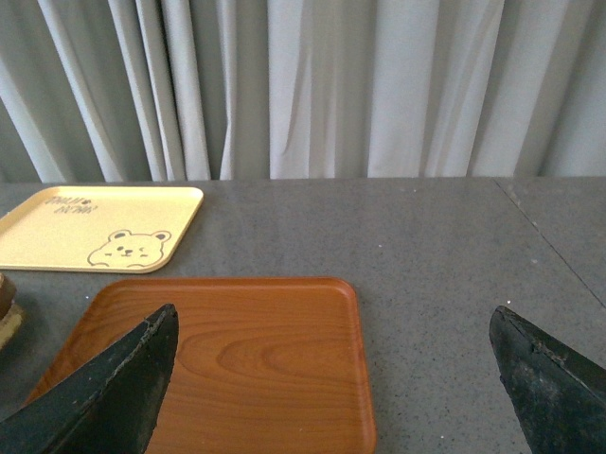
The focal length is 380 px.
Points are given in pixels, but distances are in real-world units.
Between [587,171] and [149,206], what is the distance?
77.5 centimetres

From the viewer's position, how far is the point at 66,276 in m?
0.492

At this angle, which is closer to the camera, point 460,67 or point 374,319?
point 374,319

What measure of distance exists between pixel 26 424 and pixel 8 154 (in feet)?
2.821

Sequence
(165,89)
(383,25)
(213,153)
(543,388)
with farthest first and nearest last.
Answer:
(213,153)
(165,89)
(383,25)
(543,388)

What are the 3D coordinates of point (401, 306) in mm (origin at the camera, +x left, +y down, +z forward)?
(-111, 87, 430)

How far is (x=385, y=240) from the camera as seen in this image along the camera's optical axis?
0.539 metres

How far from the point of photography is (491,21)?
0.530 meters

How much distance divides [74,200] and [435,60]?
0.641m

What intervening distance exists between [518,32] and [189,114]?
529 millimetres

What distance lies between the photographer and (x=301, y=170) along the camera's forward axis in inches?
27.24

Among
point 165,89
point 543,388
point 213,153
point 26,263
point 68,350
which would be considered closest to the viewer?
point 543,388

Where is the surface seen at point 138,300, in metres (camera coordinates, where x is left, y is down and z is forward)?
(0.196, 0.082, 0.446)

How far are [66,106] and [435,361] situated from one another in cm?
72.3

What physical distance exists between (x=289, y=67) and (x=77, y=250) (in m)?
0.413

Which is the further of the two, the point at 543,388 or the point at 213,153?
the point at 213,153

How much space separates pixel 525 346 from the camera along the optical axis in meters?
0.084

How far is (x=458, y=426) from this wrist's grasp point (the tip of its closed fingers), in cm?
28.7

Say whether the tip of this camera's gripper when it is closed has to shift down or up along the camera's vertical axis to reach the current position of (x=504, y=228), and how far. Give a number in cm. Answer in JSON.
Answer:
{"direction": "up", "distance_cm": 2.7}

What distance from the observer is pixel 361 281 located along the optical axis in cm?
46.8

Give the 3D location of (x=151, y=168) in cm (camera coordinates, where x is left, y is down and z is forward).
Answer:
(28.5, -11.8, 70.8)

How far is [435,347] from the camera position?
1.255ft

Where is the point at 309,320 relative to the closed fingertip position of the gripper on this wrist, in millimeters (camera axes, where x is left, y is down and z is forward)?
(2, 75, 312)

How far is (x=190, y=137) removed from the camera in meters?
0.666

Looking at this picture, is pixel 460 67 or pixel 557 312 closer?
pixel 557 312

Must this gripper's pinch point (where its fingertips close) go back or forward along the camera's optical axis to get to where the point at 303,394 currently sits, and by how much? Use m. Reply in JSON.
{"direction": "forward", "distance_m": 0.239}

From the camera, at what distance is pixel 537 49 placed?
56.2 cm
